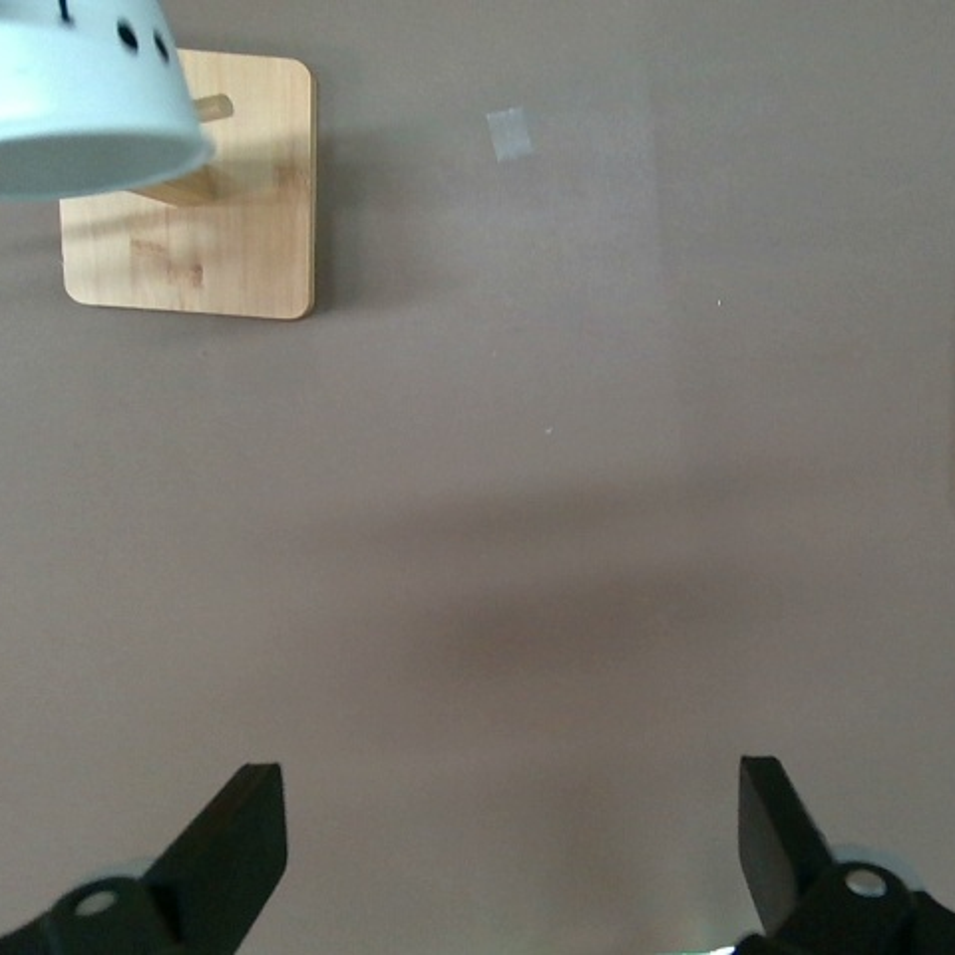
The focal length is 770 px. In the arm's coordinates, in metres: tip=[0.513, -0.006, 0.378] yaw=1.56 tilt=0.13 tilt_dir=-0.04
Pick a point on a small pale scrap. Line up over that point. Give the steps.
Small pale scrap: at (508, 124)
Going straight down, the gripper lands at: (551, 455)
Offset right in the image ≈ -0.023 m
Offset up in the image ≈ 0.216 m
Image right, in the arm's axes = (cos(yaw), sin(yaw)) = (cos(1.56), sin(1.56)) = (0.011, 1.000)
Image up, in the arm's axes = (-sin(yaw), cos(yaw)) = (-1.000, 0.011)
Move = offset right × image right + offset up × image up = -0.023 × (0.011, 1.000) + 0.216 × (-1.000, 0.011) = (-0.216, -0.021) m
New position = tip + move = (0.513, -0.006) + (-0.216, -0.021) = (0.297, -0.027) m
Length of the move = √((-0.216)² + (-0.021)²) = 0.217 m
Already lined up (within 0.02 m)? 0.217 ≥ 0.02, so no
